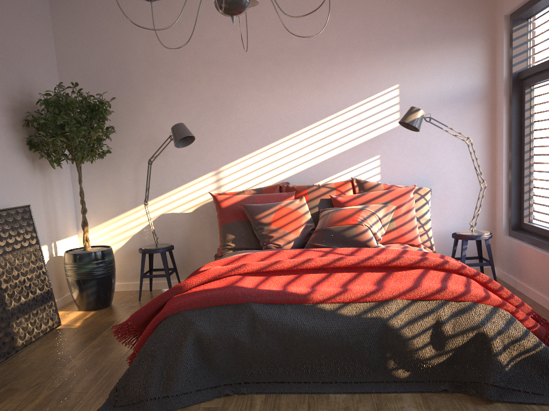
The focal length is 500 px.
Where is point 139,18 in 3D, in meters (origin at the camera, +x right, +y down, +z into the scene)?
(-1.29, -1.78, 4.84)

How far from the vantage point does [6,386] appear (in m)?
2.92

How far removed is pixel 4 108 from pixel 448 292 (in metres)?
3.63

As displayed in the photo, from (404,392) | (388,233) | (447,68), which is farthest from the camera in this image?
(447,68)

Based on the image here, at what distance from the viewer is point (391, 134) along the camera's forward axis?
4764 millimetres

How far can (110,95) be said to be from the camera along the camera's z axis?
494cm

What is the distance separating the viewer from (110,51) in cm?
489

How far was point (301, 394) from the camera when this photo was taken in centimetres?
258

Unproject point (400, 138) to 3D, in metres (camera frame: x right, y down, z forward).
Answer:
(1.19, -0.64, 4.76)

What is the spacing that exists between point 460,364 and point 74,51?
442 centimetres

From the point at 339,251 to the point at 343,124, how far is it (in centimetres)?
190

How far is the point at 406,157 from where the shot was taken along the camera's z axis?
477cm

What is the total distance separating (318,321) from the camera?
8.64ft

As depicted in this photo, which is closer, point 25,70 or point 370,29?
point 25,70

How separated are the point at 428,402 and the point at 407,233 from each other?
1.80m

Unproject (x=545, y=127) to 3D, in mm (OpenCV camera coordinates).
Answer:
(2189, -628, 4061)

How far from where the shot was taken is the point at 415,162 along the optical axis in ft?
15.7

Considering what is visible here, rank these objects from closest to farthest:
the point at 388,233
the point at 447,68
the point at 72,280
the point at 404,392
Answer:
the point at 404,392, the point at 388,233, the point at 72,280, the point at 447,68

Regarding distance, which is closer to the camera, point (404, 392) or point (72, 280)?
point (404, 392)

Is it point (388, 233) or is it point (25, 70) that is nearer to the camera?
point (388, 233)

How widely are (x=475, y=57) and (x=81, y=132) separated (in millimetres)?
3544

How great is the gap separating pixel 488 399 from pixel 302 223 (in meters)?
2.08

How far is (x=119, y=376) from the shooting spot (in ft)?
9.70
